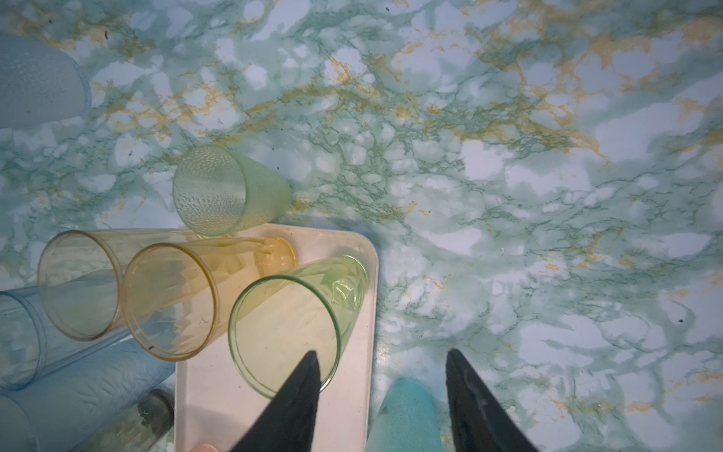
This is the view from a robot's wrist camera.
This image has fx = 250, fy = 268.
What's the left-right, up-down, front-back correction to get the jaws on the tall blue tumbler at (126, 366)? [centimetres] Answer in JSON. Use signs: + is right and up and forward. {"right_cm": -30.0, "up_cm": -19.2, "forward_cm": 13.3}
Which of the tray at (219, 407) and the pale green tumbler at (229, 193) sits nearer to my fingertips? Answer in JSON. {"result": "pale green tumbler"}
